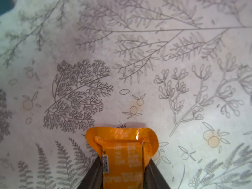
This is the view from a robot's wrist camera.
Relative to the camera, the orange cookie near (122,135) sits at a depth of 0.083 m.
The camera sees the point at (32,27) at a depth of 0.084 m.
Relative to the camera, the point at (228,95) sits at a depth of 0.088 m.
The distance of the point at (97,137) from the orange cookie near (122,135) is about 0.020 m.
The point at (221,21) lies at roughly 0.085 m from the camera.
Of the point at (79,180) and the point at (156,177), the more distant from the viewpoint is the point at (79,180).
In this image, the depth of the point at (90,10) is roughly 0.084 m.
